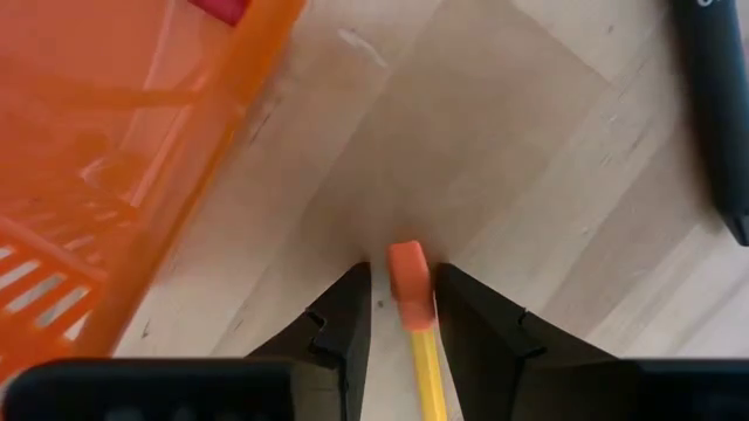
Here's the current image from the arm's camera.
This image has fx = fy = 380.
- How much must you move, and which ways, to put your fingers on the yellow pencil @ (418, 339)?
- 0.3 cm right, 1.8 cm down, 0.4 cm back
